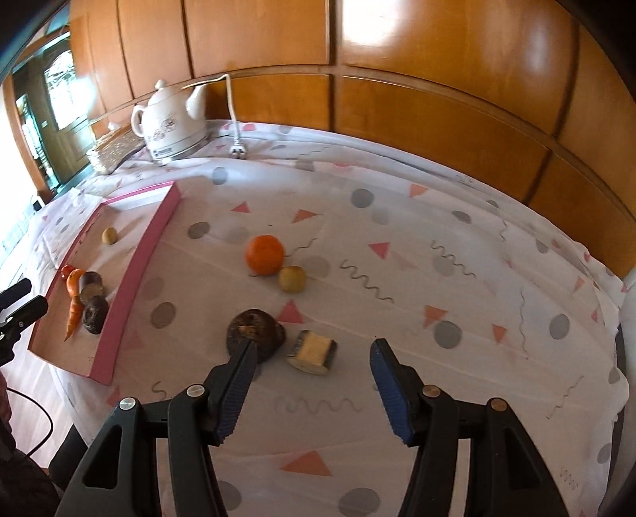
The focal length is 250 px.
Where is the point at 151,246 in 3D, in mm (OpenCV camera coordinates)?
(-201, -38, 258)

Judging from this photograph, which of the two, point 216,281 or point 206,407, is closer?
point 206,407

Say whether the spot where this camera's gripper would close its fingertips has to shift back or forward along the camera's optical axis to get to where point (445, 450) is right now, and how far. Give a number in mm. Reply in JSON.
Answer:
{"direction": "back", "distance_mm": 83}

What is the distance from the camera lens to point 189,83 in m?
0.416

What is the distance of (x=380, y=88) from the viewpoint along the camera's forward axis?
30.1cm

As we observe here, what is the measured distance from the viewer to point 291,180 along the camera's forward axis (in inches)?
12.89

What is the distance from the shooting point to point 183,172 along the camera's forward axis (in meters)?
0.352

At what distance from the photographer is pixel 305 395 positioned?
0.578ft

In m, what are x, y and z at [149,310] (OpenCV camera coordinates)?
(-0.170, 0.035, 0.215)

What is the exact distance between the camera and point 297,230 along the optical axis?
28.4 cm

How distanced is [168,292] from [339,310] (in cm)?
17.8

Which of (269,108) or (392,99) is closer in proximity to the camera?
(392,99)

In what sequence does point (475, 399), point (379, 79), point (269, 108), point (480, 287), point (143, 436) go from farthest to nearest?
point (269, 108) > point (379, 79) > point (480, 287) > point (475, 399) > point (143, 436)

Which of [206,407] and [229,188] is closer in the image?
[206,407]

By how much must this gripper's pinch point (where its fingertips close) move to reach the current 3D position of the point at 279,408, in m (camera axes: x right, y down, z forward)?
(-0.026, 0.065, 0.040)

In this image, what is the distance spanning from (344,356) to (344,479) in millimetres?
103

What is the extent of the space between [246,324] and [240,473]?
0.394ft

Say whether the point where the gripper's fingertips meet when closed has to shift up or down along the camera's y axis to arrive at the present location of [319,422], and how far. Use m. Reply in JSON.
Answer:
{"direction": "down", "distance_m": 0.074}

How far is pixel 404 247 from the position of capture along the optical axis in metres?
0.269

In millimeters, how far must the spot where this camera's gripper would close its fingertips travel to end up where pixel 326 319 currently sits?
88

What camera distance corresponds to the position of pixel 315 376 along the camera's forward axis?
0.186 m

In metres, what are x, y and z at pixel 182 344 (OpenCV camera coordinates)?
(-0.119, 0.062, 0.196)

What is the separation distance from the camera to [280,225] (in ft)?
0.945

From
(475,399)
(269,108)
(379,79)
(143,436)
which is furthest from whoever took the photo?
(269,108)

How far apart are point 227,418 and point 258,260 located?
6.64 inches

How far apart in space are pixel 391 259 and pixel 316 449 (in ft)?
0.661

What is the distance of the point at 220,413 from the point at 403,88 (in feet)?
1.445
